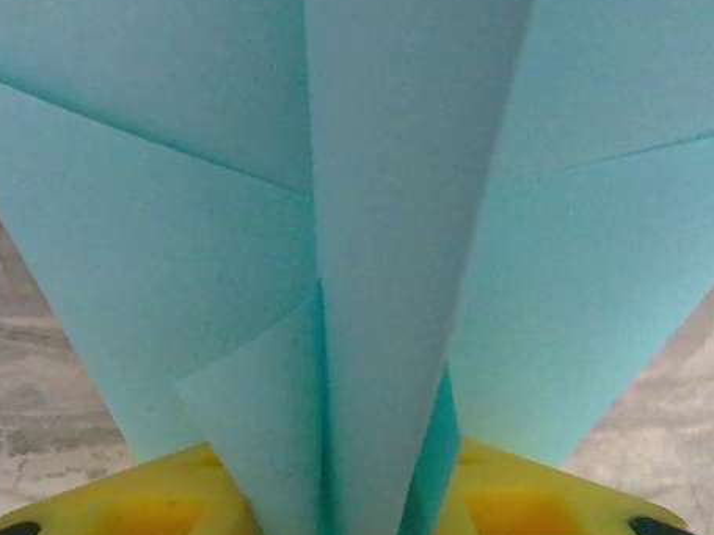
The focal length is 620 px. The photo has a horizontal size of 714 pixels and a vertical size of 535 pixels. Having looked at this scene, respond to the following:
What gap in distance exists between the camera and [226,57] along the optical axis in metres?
0.07

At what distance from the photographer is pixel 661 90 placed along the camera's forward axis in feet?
0.25

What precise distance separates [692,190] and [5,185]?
8.9 centimetres

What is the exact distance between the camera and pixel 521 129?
77 millimetres

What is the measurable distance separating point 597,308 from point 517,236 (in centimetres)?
1.6

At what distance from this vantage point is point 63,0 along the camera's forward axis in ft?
0.22

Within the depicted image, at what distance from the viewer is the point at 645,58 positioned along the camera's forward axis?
0.08 m

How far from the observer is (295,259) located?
0.252 feet

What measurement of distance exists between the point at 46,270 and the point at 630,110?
7.9 centimetres

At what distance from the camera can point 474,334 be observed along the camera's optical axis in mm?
84

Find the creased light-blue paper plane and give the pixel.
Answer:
[408,165]

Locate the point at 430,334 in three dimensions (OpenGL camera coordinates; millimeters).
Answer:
(7, -7, -63)

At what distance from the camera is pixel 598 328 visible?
0.282 ft

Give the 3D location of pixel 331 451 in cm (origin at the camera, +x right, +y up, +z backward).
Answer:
(-0.3, -2.1, -7.1)

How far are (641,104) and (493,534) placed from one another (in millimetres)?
55
